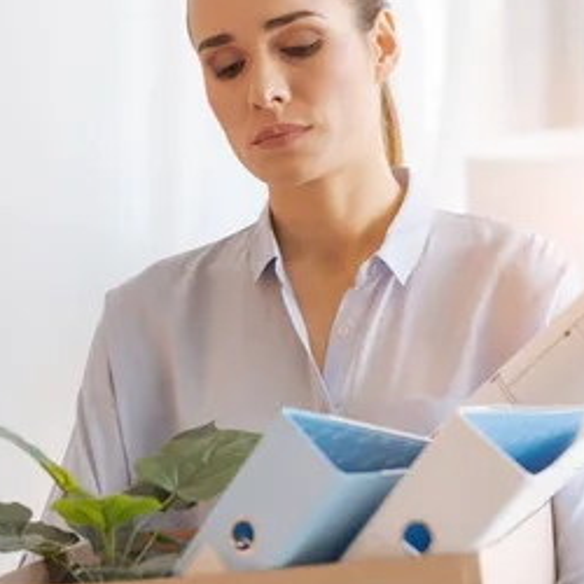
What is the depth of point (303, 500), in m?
1.683
